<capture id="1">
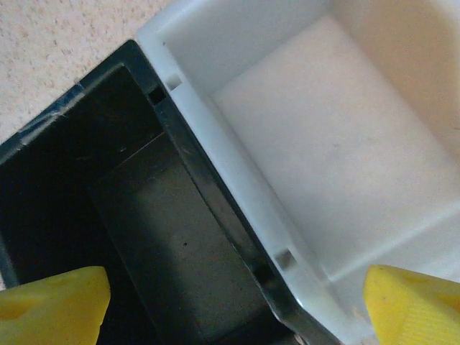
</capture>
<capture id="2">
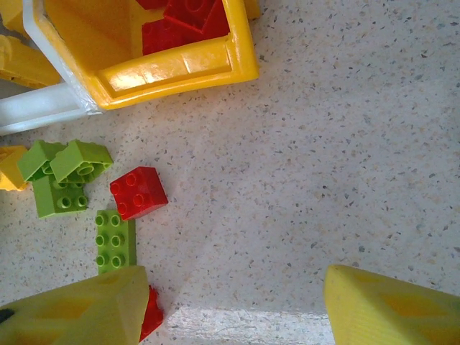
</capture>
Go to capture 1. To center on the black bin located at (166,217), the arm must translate left.
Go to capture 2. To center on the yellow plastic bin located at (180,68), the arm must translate left.
